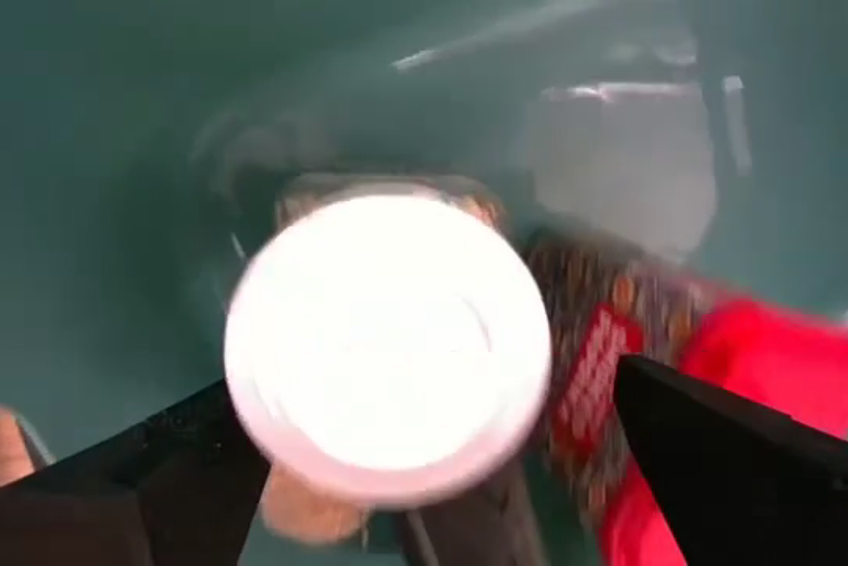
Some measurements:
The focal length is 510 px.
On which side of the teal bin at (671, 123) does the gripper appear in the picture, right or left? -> Left
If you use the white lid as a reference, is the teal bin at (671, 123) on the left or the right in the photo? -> Right
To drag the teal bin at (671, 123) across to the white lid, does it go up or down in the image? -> Down
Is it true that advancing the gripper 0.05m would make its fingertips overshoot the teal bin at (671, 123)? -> No
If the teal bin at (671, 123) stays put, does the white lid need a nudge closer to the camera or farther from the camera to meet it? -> Farther
